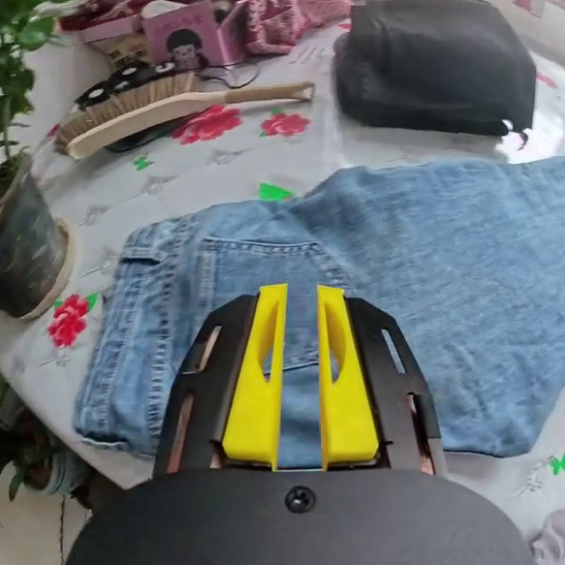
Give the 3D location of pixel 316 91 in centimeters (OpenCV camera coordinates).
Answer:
(6.9, -43.8, 53.7)

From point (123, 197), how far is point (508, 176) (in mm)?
687

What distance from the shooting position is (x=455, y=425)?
8.30 inches

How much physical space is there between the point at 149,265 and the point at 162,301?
0.058 meters

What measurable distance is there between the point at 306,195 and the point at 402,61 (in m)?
0.313

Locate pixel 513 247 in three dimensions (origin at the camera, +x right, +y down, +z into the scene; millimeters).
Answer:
(308, -50, 283)

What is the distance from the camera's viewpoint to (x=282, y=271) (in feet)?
0.984

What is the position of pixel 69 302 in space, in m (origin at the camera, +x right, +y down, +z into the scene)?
(-0.347, 0.030, 0.368)

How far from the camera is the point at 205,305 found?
285 millimetres

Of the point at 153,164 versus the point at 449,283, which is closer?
the point at 449,283

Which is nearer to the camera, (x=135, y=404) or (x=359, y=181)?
(x=135, y=404)

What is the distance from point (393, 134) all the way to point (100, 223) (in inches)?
22.27

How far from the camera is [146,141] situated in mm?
527

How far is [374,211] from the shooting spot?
0.311 metres

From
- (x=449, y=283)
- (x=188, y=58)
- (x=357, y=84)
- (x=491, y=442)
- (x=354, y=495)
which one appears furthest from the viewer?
(x=188, y=58)

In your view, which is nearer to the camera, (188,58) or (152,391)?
(152,391)

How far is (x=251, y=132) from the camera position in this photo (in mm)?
482

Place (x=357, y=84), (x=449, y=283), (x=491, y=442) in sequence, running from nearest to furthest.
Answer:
1. (x=491, y=442)
2. (x=449, y=283)
3. (x=357, y=84)

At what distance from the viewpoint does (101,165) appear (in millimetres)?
526

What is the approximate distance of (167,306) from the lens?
0.294 meters

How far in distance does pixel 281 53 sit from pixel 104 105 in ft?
1.781

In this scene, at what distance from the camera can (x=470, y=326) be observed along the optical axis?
25.0 cm

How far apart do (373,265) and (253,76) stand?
0.656 metres
